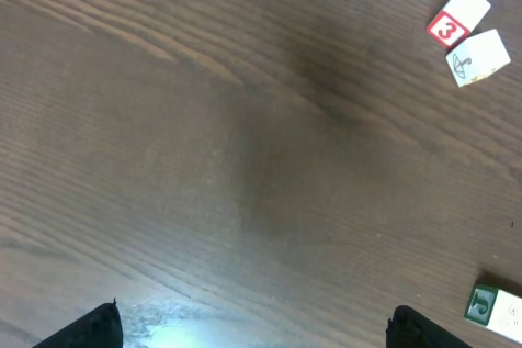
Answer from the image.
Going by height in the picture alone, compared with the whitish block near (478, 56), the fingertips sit lower.
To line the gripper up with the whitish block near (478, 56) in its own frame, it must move 5.0 centimeters up.
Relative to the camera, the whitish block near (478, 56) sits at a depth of 28.4 centimeters.
